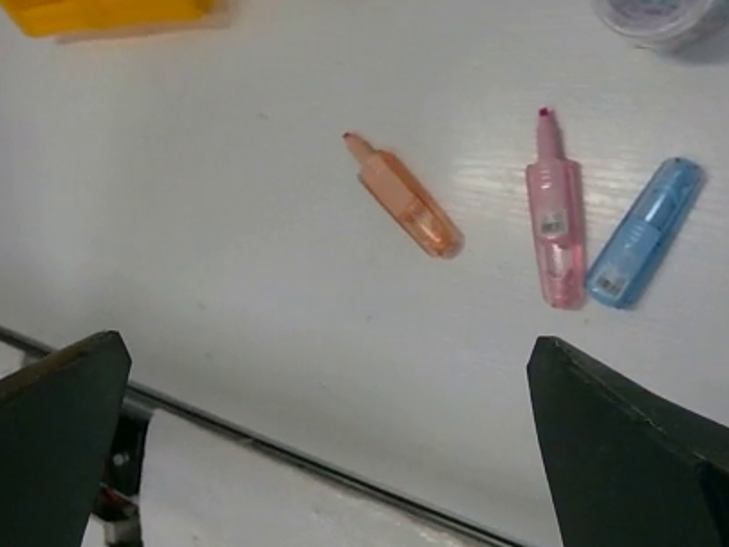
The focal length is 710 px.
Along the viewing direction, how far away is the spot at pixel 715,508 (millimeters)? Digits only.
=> 75
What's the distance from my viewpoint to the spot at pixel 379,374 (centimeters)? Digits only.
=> 47.6
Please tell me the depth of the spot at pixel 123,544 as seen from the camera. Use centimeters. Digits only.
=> 63.6
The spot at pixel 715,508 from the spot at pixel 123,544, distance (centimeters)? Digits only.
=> 65.4
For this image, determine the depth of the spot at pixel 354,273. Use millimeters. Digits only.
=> 487
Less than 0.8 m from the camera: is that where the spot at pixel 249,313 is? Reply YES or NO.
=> YES
